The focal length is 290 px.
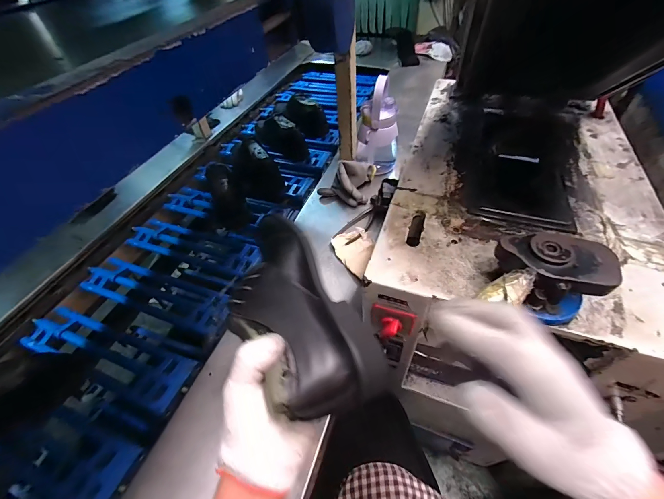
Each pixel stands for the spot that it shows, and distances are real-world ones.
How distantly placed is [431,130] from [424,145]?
0.215 ft

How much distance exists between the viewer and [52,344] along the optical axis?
597mm

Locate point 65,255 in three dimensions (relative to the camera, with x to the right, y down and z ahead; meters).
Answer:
(-0.647, 0.014, 0.709)

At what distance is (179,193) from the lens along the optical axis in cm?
87.6

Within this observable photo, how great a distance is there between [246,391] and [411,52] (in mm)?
1655

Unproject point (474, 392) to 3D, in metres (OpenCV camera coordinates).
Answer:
(0.097, 0.097, 0.199)

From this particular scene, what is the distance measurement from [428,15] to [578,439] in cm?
197.8

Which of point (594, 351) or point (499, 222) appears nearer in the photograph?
point (594, 351)

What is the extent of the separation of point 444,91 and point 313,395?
2.850 ft

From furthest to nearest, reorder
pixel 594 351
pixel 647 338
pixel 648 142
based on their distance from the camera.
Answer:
pixel 648 142
pixel 594 351
pixel 647 338

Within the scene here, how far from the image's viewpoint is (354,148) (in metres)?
0.827

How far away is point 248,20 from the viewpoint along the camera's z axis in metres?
0.385

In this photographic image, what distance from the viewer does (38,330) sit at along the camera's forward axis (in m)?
0.589

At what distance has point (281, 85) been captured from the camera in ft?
4.563

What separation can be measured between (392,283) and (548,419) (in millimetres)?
220

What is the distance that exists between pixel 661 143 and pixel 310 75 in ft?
4.298

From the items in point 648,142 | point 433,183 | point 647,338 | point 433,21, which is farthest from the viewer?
point 433,21

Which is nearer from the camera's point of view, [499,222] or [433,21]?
[499,222]

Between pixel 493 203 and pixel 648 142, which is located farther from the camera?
pixel 648 142

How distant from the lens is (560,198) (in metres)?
0.480

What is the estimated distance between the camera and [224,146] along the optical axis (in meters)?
1.030

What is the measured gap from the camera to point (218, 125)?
105.0 centimetres

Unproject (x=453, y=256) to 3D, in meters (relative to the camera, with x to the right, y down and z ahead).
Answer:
(0.172, 0.010, 0.412)
